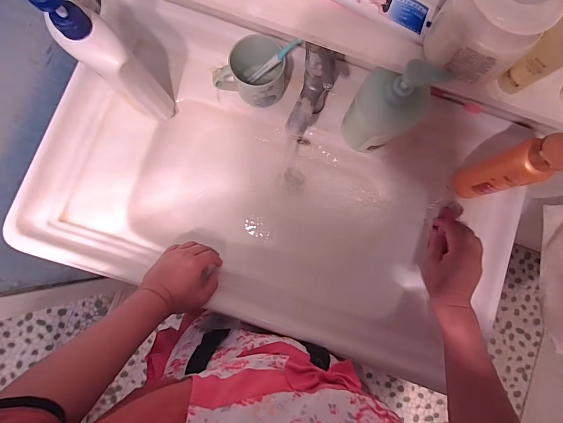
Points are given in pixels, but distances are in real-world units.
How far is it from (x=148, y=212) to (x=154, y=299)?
196mm

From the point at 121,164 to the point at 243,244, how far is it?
0.876 feet

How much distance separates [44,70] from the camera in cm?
57.3

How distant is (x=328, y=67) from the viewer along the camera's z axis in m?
0.423

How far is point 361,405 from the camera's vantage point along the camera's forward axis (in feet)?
0.876

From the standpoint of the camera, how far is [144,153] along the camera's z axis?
0.615 meters

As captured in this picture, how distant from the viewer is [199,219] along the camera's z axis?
0.668 m

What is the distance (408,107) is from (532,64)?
0.125 m

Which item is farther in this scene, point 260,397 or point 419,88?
point 419,88

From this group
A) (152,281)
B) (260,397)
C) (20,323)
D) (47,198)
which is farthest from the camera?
(20,323)

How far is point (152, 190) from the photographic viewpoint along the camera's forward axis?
630 mm

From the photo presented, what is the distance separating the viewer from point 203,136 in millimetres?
666

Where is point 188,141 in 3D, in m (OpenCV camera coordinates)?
(-0.182, -0.139, 0.657)

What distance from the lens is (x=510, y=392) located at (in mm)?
1223

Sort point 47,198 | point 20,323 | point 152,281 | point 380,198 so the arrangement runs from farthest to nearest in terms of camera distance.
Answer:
point 20,323
point 380,198
point 47,198
point 152,281

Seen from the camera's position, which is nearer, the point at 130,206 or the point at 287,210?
the point at 130,206

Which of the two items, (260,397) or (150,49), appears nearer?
(260,397)

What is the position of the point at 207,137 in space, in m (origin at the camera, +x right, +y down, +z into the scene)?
(-0.147, -0.150, 0.669)

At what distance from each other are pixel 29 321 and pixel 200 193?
1060 millimetres

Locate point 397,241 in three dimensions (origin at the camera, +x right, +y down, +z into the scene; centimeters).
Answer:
(22.4, 5.7, 61.9)

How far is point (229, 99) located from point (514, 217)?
1.791ft

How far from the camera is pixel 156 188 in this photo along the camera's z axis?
63.4 centimetres

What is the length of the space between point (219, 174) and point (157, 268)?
0.788 feet
